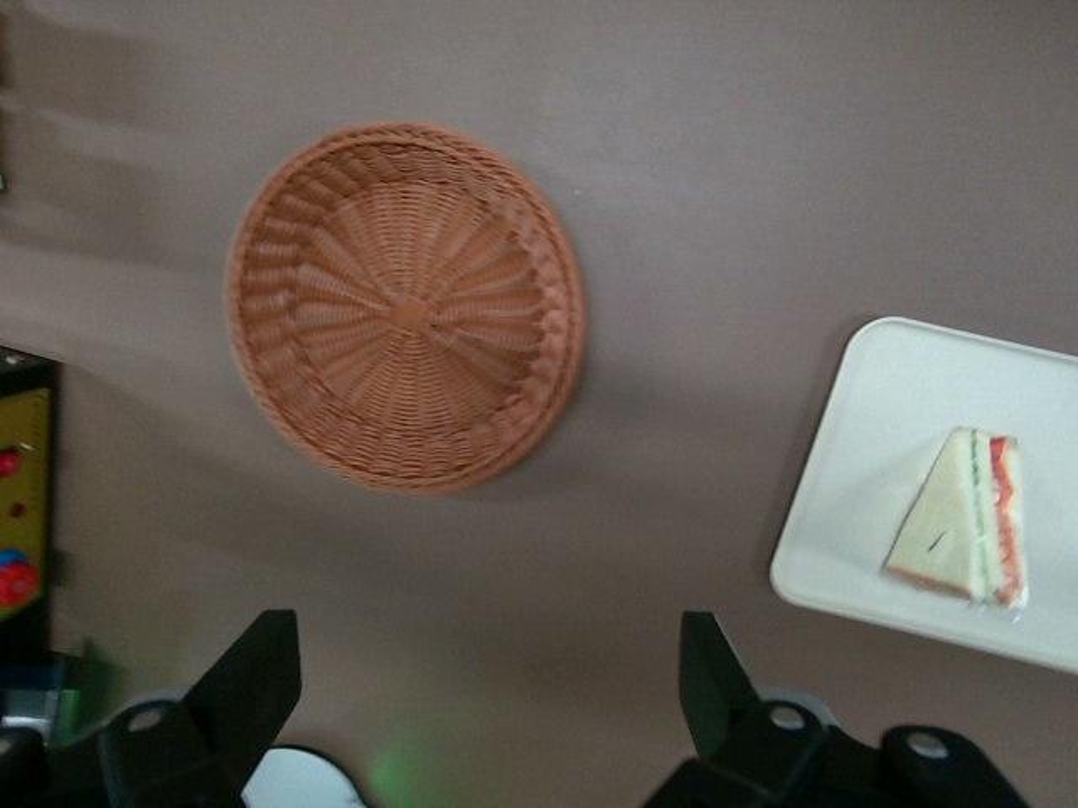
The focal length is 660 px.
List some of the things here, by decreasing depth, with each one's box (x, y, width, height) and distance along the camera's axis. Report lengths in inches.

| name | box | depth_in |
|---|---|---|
| yellow control box | [0, 389, 51, 230] | 23.4 |
| round wicker basket | [227, 123, 357, 370] | 21.9 |
| white tray | [771, 318, 307, 354] | 21.2 |
| sandwich | [884, 428, 143, 181] | 19.6 |

